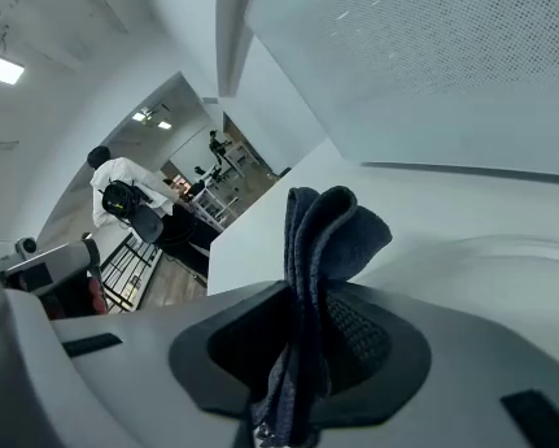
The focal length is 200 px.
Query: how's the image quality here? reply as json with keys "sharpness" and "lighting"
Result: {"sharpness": "a bit soft and blurry", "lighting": "indoor, with bright ceiling lights in the background"}
Query: Need depth of the point at (368, 155) from the camera. Tell me briefly.
Result: The point at (368, 155) sits about 0.22 m away.
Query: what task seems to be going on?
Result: handling a dark cloth with a gripper
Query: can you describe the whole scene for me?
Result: a gripper is holding a folded dark blue cloth up close, over or beside a plain white surface. the view is tilted, and on the left a person in a white top with a black backpack-like pack stands in a bright indoor space. farther back there's another person near some desks or equipment.
Query: Which of these two is further from the camera: the point at (356, 95), the cloth @ (332, 230)? Tell me briefly.
Result: The point at (356, 95) is farther.
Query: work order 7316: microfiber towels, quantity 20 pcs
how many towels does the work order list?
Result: the work order lists 20 pcs of microfiber towels.
